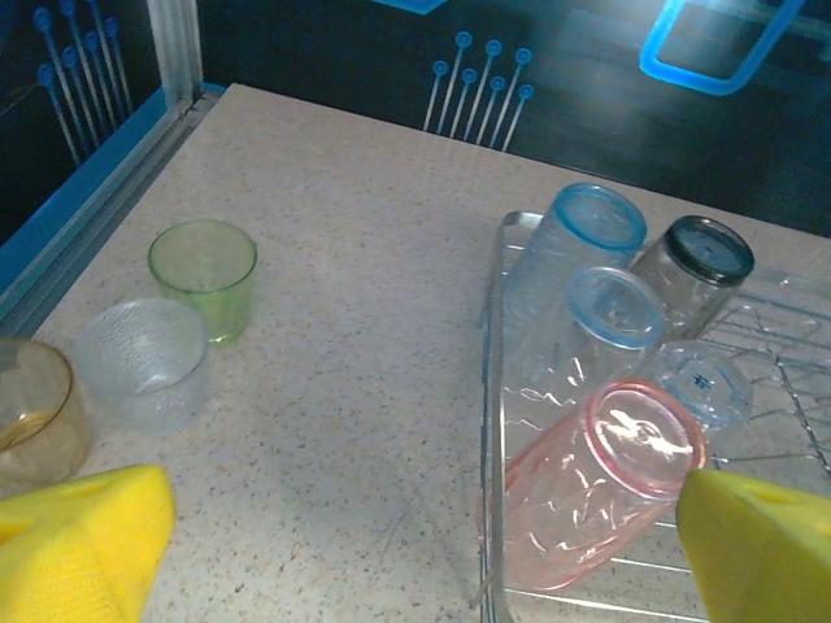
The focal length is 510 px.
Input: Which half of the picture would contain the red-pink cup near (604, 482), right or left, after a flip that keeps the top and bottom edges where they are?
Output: Left
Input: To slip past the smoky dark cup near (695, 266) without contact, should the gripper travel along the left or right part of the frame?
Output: Left
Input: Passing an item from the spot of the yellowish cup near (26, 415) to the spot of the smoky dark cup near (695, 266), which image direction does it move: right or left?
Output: Right
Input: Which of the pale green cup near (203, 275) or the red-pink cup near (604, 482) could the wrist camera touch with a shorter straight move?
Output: The red-pink cup
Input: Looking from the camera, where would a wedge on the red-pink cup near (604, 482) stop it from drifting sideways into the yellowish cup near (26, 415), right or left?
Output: Left
